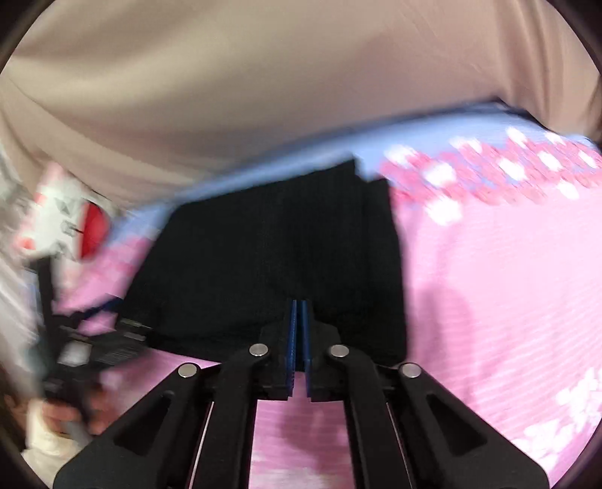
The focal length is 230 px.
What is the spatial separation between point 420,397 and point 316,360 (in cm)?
3.9

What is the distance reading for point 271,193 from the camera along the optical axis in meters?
0.220

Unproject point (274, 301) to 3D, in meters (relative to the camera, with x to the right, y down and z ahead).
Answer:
(-0.017, 0.039, 0.157)

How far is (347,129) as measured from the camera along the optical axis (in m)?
0.299

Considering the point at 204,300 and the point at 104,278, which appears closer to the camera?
the point at 204,300

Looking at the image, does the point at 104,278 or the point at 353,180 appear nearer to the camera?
the point at 353,180

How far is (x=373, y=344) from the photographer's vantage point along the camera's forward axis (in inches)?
4.91

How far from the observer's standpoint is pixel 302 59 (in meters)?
0.180

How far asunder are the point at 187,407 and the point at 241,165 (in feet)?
1.216

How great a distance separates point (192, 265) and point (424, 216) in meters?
0.221

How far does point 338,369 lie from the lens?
72 mm

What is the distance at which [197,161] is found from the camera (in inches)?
13.55

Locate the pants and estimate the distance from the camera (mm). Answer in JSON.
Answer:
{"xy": [271, 256], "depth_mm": 178}

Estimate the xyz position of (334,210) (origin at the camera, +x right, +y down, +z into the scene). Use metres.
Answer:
(0.028, -0.028, 0.188)

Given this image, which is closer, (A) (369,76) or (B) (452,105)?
(A) (369,76)

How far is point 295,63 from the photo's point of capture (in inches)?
7.26

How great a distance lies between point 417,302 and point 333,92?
0.767 feet

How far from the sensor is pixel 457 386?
0.306 ft
